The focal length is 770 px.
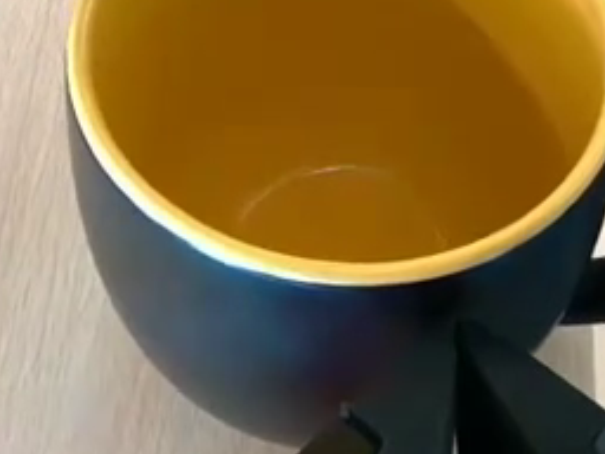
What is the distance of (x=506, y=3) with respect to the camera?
0.433ft

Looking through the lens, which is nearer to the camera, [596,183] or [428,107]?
[596,183]

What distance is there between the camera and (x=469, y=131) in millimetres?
151

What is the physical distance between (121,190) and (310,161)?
71 mm

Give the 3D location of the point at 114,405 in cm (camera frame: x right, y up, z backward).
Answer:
(-4.8, -4.6, -20.3)

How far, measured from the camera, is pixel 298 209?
16.5cm

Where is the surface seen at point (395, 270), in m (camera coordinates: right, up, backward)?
(0.012, -0.005, -0.096)

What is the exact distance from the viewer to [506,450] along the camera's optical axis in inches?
2.86

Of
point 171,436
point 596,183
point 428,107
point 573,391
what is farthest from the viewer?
point 171,436

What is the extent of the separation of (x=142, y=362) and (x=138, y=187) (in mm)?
115

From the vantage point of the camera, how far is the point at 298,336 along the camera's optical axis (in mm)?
105

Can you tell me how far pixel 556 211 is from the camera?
9.8cm

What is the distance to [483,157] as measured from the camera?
150mm

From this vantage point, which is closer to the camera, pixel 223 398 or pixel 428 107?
pixel 223 398

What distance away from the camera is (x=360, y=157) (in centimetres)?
16.7

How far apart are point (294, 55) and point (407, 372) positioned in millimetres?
85

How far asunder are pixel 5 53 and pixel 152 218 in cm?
17.7

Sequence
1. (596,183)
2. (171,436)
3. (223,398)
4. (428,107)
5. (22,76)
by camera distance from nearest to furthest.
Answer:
(596,183)
(223,398)
(428,107)
(171,436)
(22,76)

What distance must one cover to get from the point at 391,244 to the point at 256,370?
0.055m

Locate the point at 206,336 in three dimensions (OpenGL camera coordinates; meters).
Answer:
(-0.013, -0.016, -0.113)

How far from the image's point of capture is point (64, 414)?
0.202m

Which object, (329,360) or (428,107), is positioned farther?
(428,107)

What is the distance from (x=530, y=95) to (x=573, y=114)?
0.53 inches
